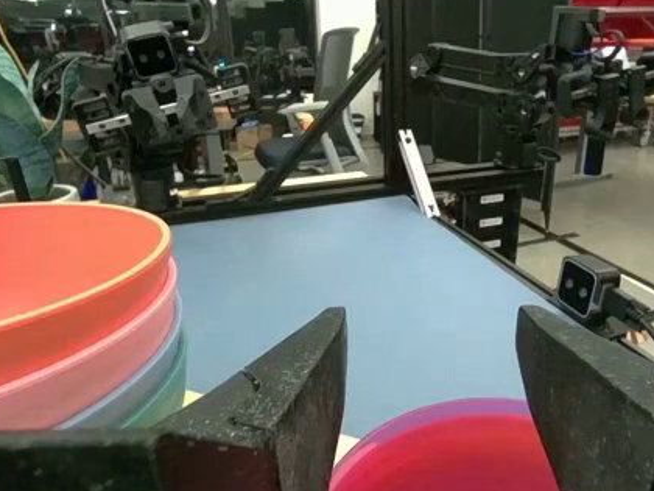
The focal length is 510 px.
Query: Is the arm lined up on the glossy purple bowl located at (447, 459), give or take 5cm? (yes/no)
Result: no
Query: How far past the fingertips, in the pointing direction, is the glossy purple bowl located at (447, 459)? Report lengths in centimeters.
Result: 4.6
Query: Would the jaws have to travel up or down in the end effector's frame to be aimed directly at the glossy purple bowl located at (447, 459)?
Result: down
